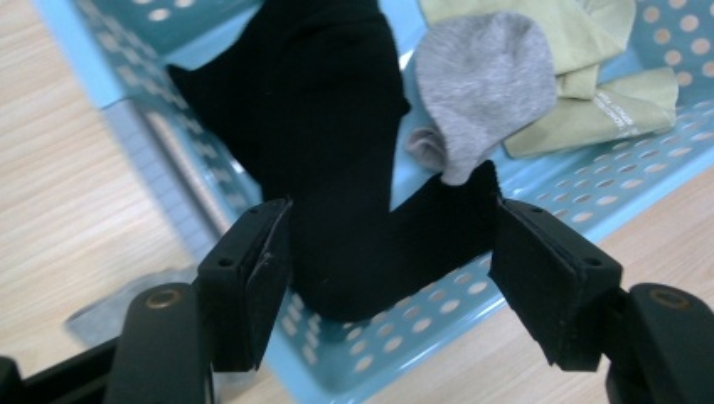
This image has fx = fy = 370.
The range from the camera to the perforated blue plastic basket at (396, 335) is 163 millimeters.
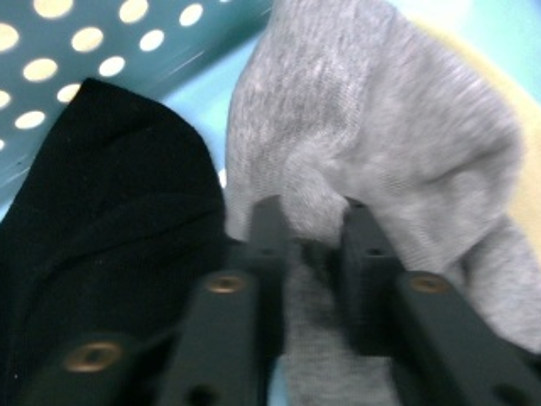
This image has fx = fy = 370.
The range from the camera to the spot at (66, 63) is 102 millimeters.
